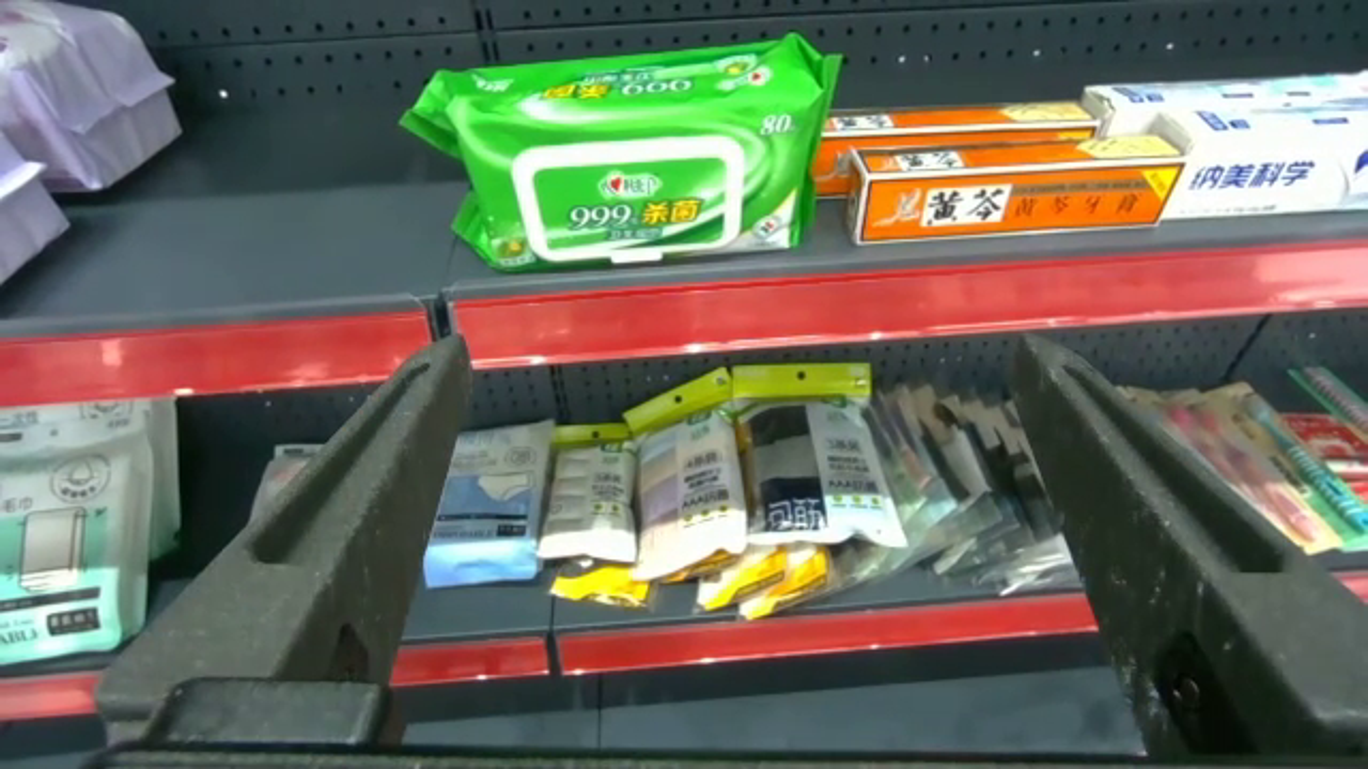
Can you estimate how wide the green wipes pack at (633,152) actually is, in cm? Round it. 10 centimeters
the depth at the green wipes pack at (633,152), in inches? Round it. 13 inches
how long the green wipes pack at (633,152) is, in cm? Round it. 17 centimeters
